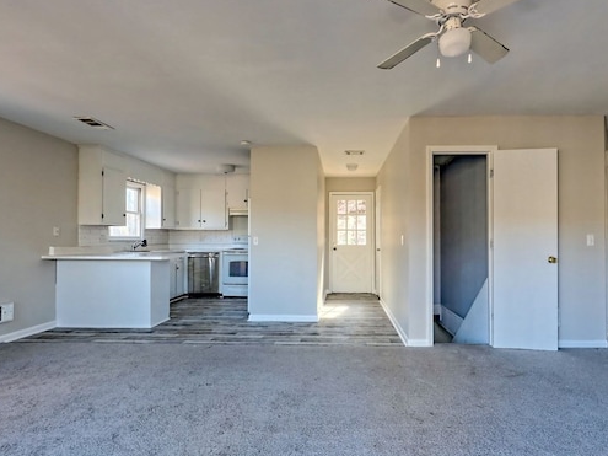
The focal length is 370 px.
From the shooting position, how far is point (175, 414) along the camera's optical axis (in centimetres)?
241

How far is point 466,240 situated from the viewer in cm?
453

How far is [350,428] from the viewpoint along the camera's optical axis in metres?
2.14

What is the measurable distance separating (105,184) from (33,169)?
0.83 metres

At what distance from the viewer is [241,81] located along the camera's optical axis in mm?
3006

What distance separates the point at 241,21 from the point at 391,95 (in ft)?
4.88

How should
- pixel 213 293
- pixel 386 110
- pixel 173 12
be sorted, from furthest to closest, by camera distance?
pixel 213 293
pixel 386 110
pixel 173 12

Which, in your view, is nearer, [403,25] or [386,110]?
[403,25]

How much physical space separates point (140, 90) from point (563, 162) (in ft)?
13.3

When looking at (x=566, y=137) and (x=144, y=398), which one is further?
(x=566, y=137)

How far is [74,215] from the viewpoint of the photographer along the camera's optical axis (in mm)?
5162

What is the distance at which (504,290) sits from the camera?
354 centimetres

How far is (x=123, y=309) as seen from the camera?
4.74 m

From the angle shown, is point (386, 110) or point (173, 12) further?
point (386, 110)

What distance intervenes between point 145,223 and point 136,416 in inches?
189

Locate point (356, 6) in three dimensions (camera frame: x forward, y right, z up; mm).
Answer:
(1988, 292, 1195)

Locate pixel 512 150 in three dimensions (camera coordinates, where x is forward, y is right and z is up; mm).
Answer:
(3579, 2136, 790)

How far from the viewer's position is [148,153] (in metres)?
5.64

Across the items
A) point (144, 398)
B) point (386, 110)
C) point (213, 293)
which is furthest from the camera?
point (213, 293)

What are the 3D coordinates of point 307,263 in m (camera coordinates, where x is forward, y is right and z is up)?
(4.93, 0.07, -0.48)

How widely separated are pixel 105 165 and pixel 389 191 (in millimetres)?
3981

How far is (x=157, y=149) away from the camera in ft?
17.7

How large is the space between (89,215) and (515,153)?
529cm
